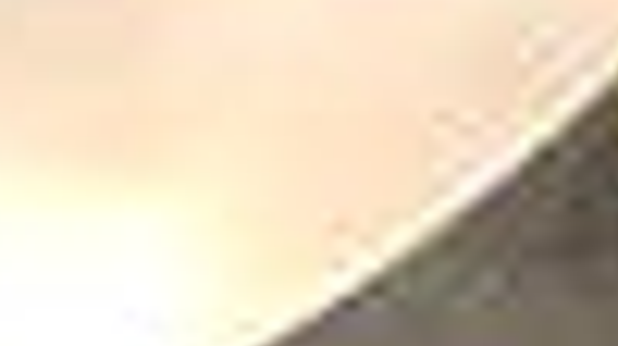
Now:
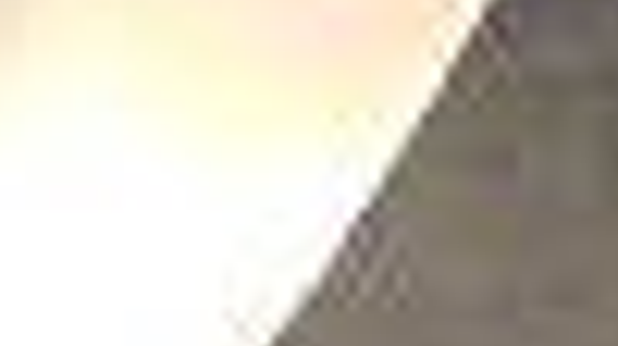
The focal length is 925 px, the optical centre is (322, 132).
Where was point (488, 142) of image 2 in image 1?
hidden
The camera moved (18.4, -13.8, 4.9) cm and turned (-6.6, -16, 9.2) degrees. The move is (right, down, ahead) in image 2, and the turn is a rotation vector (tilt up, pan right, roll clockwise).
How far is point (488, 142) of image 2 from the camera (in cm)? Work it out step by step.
In image 1: hidden, so can't triangulate
Depth: about 117.5 cm
